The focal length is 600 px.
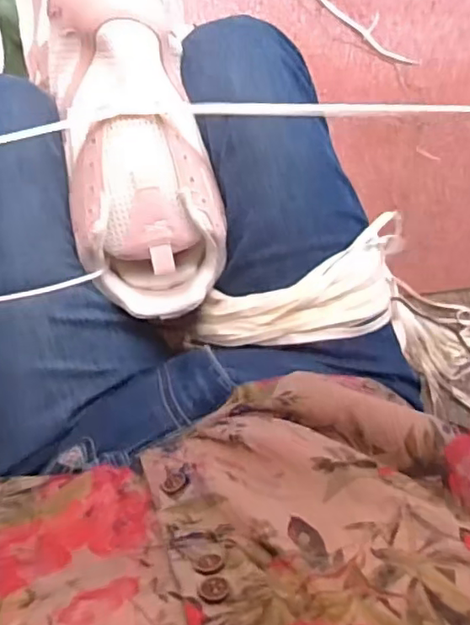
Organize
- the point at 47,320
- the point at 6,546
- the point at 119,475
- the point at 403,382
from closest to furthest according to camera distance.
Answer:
the point at 6,546
the point at 119,475
the point at 47,320
the point at 403,382

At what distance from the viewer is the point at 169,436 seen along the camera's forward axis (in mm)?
363

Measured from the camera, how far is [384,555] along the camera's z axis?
222 millimetres

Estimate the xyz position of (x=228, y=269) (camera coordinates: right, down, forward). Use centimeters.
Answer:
(-0.4, -3.5, 48.6)

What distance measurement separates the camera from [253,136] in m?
0.444

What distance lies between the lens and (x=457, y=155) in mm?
892

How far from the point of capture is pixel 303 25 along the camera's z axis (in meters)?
0.833

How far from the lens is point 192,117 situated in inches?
18.14

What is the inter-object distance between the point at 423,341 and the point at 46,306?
669 millimetres

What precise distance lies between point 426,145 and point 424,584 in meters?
0.797

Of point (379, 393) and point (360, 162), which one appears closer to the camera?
point (379, 393)

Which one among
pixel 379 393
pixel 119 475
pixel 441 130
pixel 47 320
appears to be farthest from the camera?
pixel 441 130

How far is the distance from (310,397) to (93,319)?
0.201 m

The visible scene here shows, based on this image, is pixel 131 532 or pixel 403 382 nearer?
pixel 131 532

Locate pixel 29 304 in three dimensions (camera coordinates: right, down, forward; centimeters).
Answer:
(-14.6, -0.6, 44.0)

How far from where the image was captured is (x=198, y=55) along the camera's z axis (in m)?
0.457

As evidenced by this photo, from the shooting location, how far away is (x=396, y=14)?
2.770 ft

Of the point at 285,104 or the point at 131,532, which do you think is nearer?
the point at 131,532

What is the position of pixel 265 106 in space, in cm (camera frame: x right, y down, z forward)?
(2.4, -15.7, 44.9)

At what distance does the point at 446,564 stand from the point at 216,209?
1.020 feet

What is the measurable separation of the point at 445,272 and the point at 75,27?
700mm

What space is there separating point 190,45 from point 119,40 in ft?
0.223

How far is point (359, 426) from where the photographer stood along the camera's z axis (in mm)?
326
